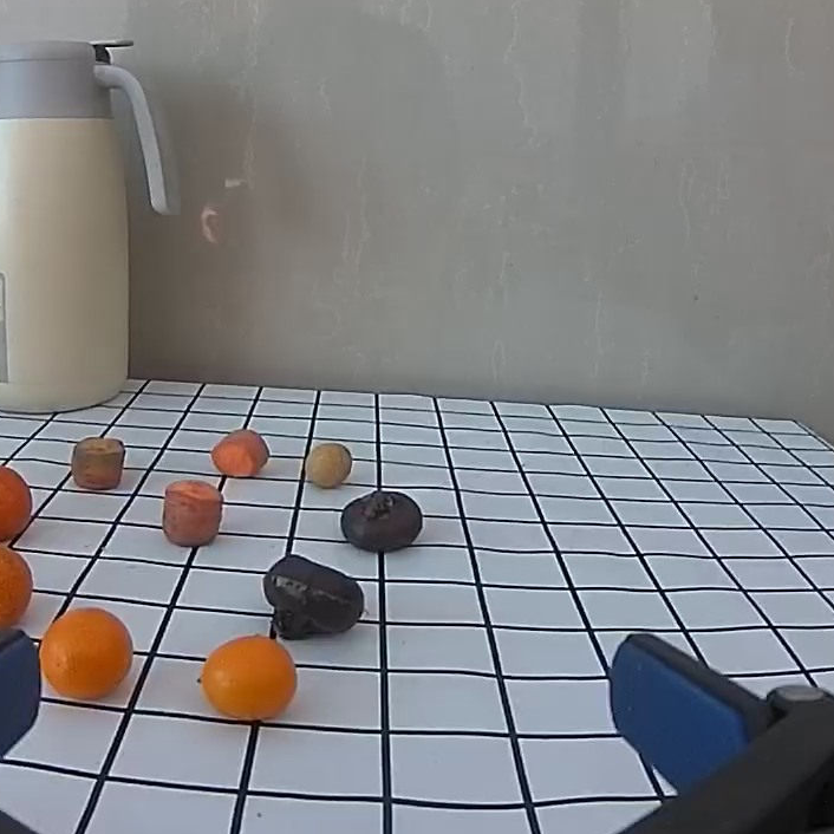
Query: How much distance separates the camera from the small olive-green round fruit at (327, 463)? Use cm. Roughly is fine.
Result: 52
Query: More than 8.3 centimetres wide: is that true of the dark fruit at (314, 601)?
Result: no
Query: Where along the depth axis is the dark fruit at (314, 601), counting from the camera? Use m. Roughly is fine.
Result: 0.36
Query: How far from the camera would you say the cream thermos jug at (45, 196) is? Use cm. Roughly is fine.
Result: 58
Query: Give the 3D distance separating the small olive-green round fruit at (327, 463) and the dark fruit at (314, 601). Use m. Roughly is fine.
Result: 0.17
